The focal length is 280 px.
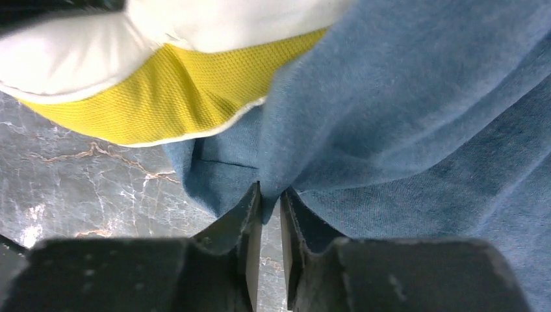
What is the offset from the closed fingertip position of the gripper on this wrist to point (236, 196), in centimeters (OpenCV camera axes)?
(-2.1, 0.8, 2.4)

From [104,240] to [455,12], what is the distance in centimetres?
14.8

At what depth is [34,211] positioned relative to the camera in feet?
0.731

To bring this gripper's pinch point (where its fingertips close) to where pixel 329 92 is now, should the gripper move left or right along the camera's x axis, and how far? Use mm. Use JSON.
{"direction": "right", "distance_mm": 25}

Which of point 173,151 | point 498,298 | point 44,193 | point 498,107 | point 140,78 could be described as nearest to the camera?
point 498,298

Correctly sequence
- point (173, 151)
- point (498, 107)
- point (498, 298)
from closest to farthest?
1. point (498, 298)
2. point (498, 107)
3. point (173, 151)

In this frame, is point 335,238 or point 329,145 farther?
point 329,145

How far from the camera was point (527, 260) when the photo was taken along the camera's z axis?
151mm

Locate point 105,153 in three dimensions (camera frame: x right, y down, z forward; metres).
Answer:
(-0.121, -0.003, 0.200)

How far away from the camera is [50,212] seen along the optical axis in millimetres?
220

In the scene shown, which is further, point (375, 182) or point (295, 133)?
point (375, 182)

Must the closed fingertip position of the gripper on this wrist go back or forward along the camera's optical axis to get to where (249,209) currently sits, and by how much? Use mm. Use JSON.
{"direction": "back", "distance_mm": 45}

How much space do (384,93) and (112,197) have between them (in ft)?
0.637

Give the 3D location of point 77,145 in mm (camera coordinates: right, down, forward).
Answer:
(-144, -9, 204)

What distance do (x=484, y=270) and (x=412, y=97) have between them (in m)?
0.115

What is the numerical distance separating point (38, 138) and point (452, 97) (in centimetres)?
27.3

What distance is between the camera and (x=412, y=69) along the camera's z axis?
0.127 m

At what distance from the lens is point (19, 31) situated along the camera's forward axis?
89 mm

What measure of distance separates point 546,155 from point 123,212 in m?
0.256

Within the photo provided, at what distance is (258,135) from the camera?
0.543ft

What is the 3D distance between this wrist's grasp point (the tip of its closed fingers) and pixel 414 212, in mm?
82

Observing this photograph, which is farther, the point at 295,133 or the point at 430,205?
the point at 430,205

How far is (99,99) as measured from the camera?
0.109 meters

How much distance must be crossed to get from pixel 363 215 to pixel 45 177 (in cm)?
23.5

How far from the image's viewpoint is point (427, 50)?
0.404ft

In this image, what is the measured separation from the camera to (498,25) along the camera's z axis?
4.69 inches

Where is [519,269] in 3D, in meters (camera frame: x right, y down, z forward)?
(0.135, 0.062, 0.153)
